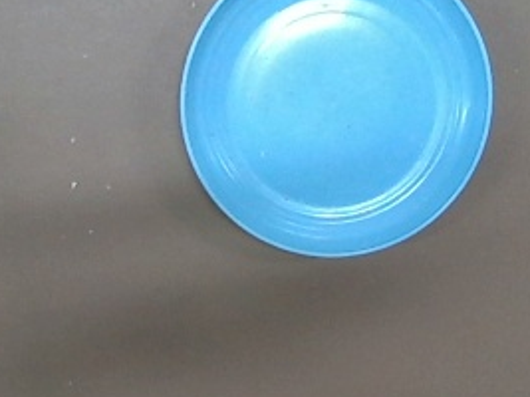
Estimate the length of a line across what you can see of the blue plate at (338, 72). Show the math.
Real size ≈ 19.8 cm
Edges: (181, 99), (491, 99)
Apparent size = 491 - 181 = 310 px
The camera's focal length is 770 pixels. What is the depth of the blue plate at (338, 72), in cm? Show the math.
Depth = focal length × real size / apparent size = 770 × 19.8 / 310 = 49.2 cm
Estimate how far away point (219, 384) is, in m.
0.550
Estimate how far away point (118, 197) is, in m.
0.519
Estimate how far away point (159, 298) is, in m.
0.535
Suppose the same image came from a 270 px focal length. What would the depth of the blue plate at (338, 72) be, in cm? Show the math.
Depth = focal length × real size / apparent size = 270 × 19.8 / 310 = 17.2 cm
